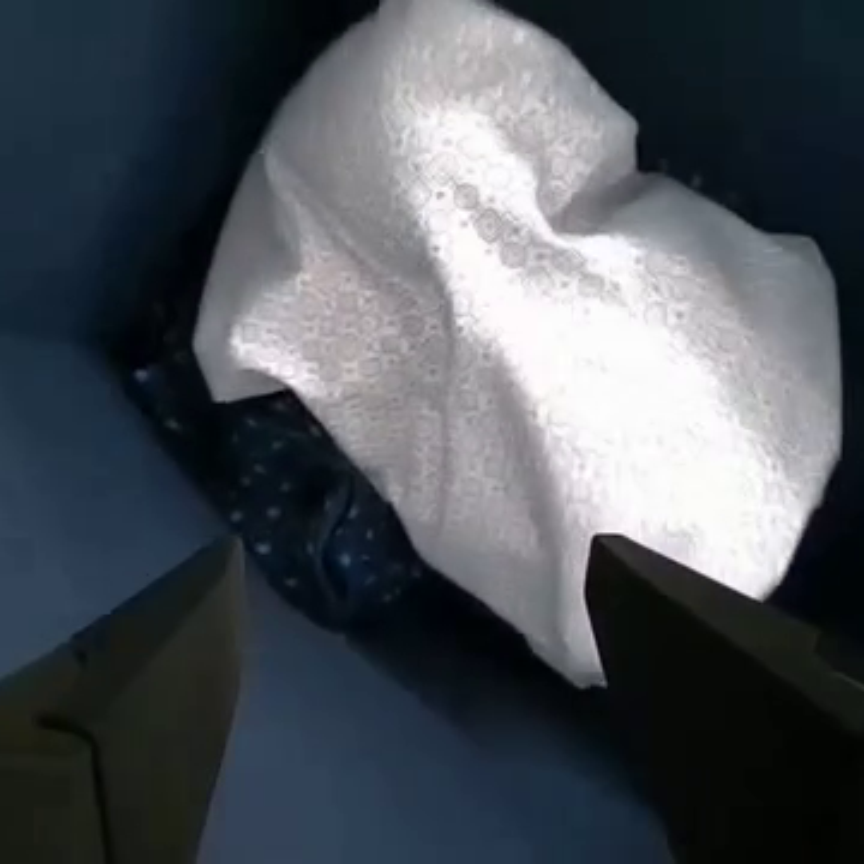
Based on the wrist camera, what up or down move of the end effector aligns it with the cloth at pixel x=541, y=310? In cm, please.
up: 0.6 cm
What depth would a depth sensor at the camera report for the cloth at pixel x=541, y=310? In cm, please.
24.2 cm
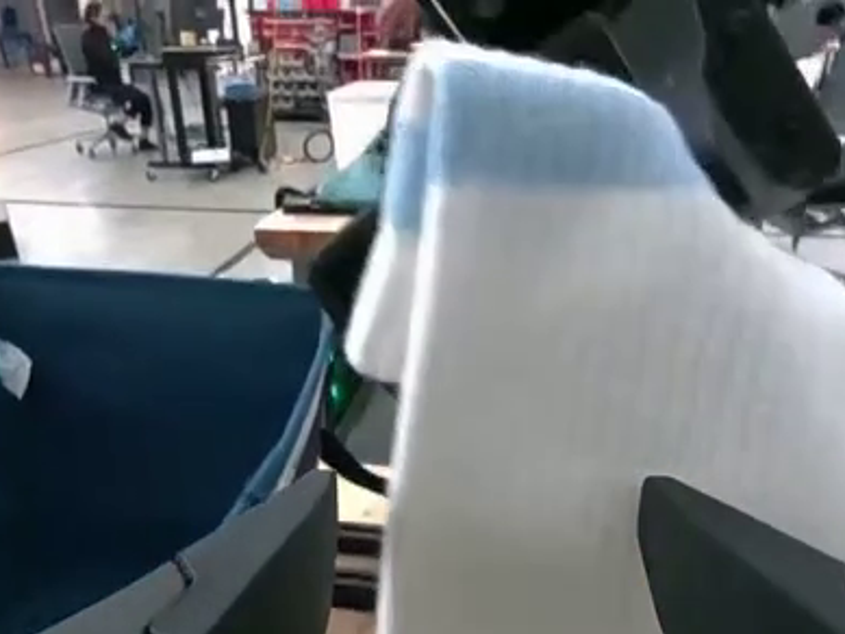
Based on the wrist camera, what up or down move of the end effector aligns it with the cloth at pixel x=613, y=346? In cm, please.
up: 2.6 cm
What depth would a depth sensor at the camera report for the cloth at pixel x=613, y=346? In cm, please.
10.8 cm
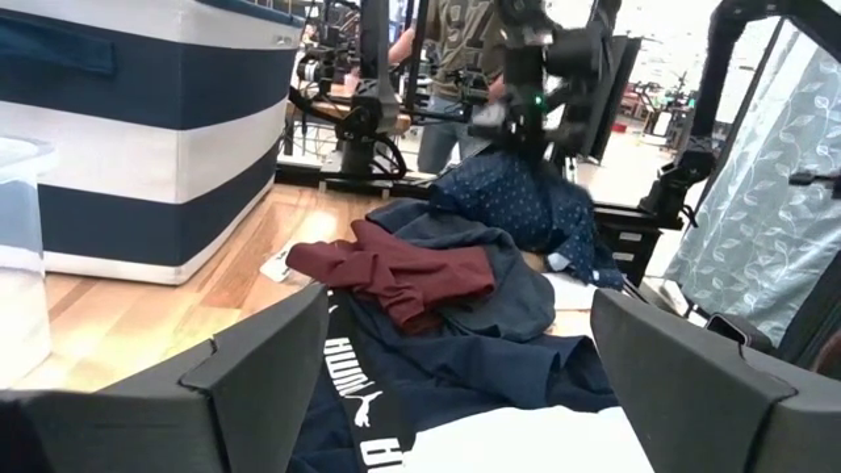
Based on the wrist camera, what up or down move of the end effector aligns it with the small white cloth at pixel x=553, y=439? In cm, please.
down: 16.3 cm
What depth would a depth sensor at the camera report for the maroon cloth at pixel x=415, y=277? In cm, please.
44.0 cm
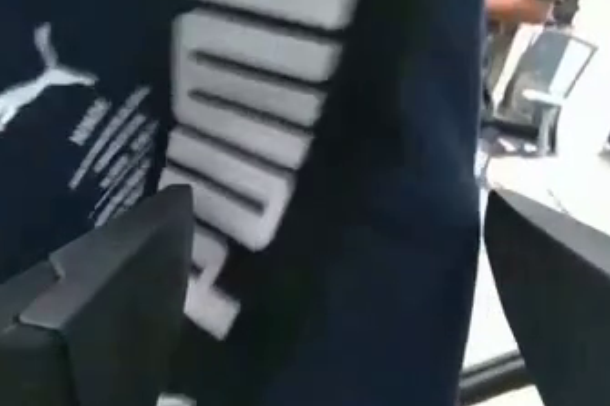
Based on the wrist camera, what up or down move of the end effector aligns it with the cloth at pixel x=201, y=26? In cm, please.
up: 3.3 cm
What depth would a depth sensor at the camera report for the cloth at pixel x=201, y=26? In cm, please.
11.6 cm
